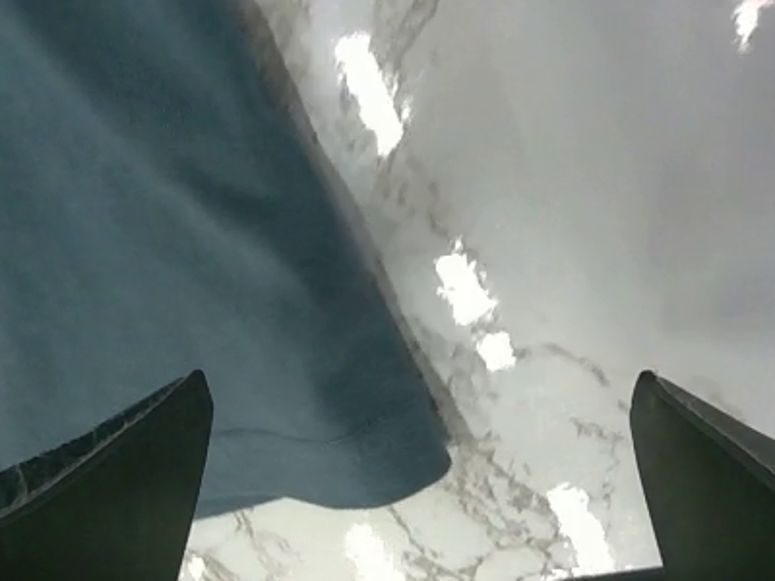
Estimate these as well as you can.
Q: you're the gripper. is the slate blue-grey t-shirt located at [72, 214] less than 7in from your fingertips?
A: Yes.
